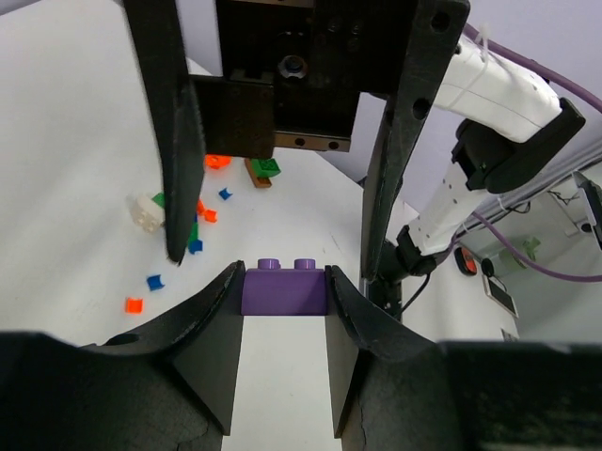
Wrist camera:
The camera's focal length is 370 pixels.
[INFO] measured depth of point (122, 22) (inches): 26.4
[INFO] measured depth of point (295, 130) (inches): 8.3
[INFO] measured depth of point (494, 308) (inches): 40.1
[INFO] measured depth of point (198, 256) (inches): 20.1
